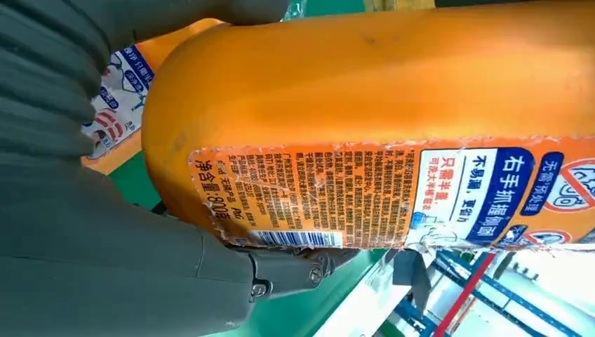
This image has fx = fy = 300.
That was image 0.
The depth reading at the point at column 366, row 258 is 0.704m.
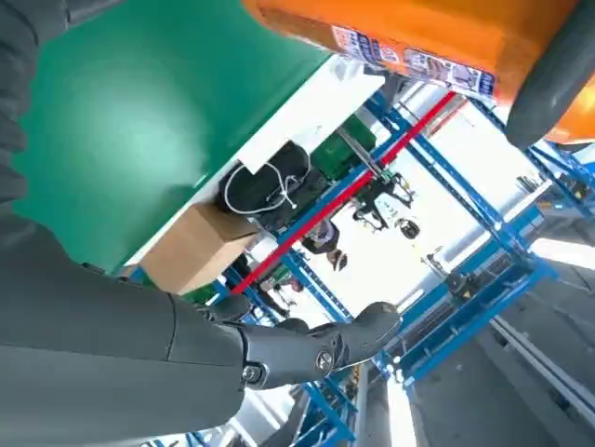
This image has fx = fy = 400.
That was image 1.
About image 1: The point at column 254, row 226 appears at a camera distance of 1.114m.
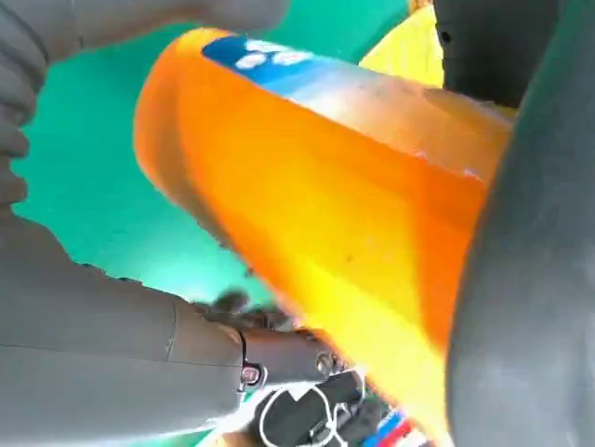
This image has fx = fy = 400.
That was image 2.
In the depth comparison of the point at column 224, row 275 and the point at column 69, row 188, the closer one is the point at column 69, row 188.
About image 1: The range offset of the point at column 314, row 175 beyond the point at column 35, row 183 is 0.511m.
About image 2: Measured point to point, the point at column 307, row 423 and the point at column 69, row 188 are 0.631m apart.
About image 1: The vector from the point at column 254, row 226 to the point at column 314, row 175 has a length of 0.246m.
